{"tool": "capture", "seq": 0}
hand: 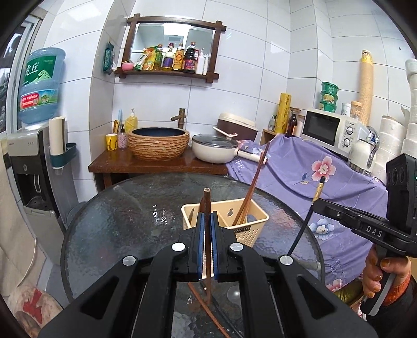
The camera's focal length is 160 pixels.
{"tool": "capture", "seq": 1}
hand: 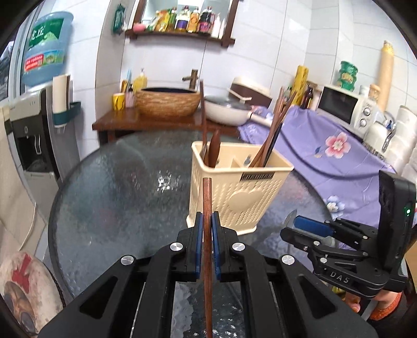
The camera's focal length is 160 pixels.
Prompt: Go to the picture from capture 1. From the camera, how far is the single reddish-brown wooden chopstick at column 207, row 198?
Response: ~0.118 m

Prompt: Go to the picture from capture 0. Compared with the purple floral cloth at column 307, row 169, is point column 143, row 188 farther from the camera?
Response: no

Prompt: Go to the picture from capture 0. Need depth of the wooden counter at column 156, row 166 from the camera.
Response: ~0.789 m

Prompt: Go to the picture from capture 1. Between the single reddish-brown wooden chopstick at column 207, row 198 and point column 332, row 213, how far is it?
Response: ~0.754 m

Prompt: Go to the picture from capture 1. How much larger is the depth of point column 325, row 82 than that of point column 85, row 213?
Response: ~0.571 m

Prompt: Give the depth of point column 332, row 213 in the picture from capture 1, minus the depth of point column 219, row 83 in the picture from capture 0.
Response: -0.541 m

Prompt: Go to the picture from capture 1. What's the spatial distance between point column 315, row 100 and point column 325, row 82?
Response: ~0.214 m

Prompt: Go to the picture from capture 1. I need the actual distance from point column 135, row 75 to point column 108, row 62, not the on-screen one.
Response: ~0.287 m

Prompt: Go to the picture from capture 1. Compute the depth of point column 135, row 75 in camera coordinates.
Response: ~0.902 m

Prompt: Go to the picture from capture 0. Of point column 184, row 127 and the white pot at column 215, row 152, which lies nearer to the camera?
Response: the white pot at column 215, row 152

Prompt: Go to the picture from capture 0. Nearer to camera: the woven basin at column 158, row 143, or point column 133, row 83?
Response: the woven basin at column 158, row 143

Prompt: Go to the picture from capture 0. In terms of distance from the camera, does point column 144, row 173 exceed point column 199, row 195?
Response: yes

